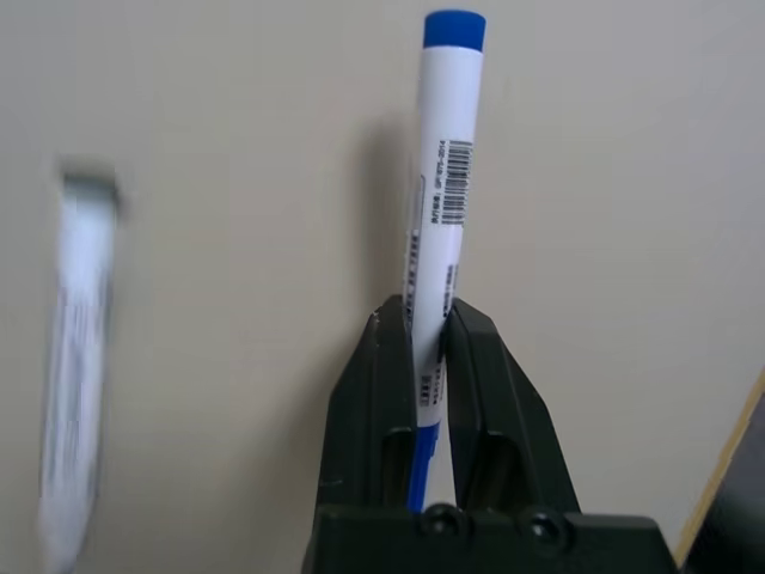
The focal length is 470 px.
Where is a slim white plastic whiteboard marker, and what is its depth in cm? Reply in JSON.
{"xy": [452, 47], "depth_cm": 9.5}
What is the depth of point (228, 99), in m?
0.139
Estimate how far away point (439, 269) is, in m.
0.111
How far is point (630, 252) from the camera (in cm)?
14.3
